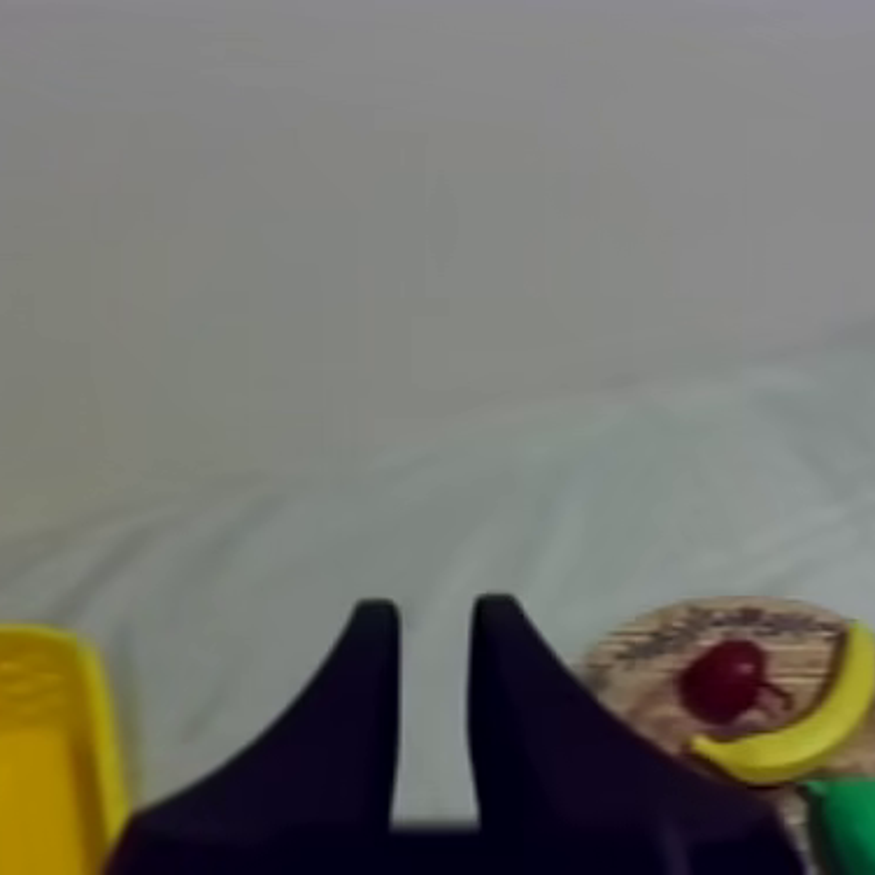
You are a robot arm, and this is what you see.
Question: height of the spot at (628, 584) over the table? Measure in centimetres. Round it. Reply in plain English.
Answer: Measured up from the table, the spot at (628, 584) is at 0 centimeters.

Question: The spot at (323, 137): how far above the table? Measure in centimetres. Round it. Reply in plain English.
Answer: The spot at (323, 137) is 28 centimeters above the table.

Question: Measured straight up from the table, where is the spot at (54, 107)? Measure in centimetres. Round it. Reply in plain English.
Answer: The spot at (54, 107) is 34 centimeters above the table.

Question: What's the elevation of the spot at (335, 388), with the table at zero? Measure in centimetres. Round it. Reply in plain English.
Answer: Relative to the table, the height of the spot at (335, 388) is 7 centimeters.

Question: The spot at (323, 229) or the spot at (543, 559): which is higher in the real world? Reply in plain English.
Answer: Of the spot at (323, 229) and the spot at (543, 559), the spot at (323, 229) is higher.

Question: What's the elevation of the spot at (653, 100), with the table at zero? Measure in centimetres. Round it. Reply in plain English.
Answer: The spot at (653, 100) is 28 centimeters above the table.

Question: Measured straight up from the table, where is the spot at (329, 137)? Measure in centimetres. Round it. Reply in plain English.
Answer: Relative to the table, the height of the spot at (329, 137) is 28 centimeters.

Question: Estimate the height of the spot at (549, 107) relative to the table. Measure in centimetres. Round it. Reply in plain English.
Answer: Relative to the table, the height of the spot at (549, 107) is 28 centimeters.

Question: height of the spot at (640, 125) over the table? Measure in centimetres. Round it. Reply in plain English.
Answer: Measured up from the table, the spot at (640, 125) is at 26 centimeters.

